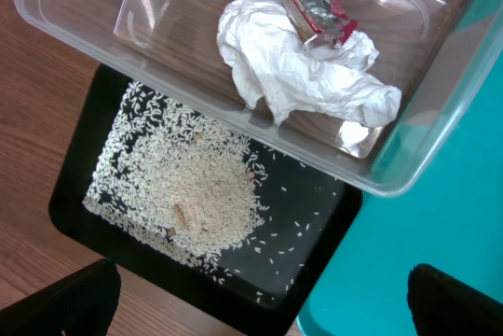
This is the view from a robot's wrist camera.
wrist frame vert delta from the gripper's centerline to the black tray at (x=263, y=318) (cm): 21.2 down
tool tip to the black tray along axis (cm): 14.8
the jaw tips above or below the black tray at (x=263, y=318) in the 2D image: above
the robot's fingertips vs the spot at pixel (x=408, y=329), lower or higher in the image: higher
